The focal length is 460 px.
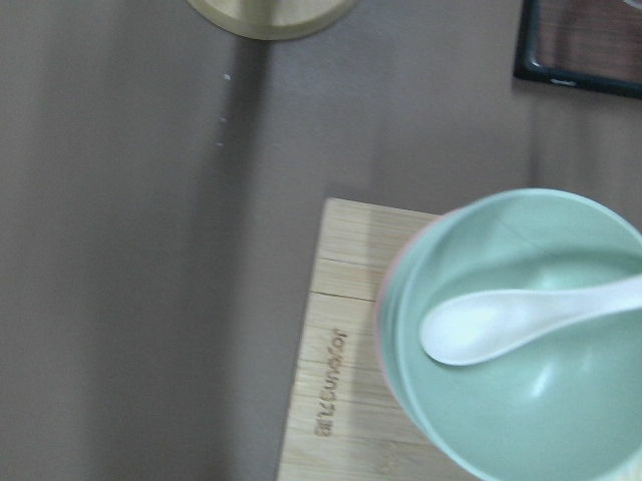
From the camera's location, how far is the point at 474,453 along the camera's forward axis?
20.9 cm

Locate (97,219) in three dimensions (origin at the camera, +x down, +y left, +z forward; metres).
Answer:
(-0.013, 0.151, 0.311)

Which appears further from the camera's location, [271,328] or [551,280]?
[271,328]

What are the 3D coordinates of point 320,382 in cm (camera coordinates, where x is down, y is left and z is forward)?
(9.3, 0.1, 30.2)

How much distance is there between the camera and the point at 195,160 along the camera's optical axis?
0.316 meters

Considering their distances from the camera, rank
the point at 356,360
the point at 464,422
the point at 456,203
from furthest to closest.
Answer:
the point at 456,203 → the point at 356,360 → the point at 464,422

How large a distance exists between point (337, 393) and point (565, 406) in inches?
5.21

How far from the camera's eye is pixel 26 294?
1.007ft

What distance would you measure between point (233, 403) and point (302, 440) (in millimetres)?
53

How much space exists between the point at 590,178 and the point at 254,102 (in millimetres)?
246

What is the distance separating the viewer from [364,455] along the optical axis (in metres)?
0.302

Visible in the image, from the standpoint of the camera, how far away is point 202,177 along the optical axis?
316 mm

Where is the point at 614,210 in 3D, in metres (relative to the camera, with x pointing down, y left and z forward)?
(-0.020, -0.212, 0.335)

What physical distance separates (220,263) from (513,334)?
18.7cm

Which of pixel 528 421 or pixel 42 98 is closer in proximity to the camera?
pixel 528 421

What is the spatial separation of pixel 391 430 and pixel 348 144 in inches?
7.66

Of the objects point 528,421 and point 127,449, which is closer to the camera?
point 528,421

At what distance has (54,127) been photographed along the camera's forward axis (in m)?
0.312

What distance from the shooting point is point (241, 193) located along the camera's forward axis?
31.7 centimetres

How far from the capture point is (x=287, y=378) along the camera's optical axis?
12.40 inches

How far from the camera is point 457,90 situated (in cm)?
33.0

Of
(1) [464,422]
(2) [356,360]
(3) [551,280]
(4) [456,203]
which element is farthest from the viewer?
(4) [456,203]

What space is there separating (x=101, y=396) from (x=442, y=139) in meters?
0.291
